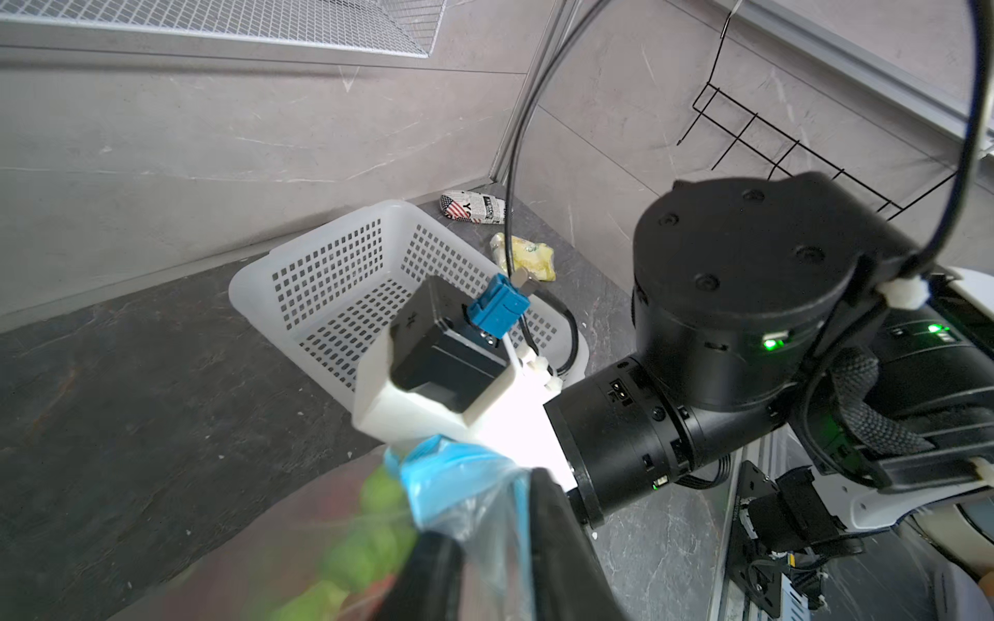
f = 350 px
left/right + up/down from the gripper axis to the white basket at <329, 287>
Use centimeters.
left by 21.2 cm, down by 10.3 cm
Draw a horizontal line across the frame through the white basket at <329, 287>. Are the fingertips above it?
no
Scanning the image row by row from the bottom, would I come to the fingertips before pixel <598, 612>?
no
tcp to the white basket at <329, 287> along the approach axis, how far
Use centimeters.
33.9 cm
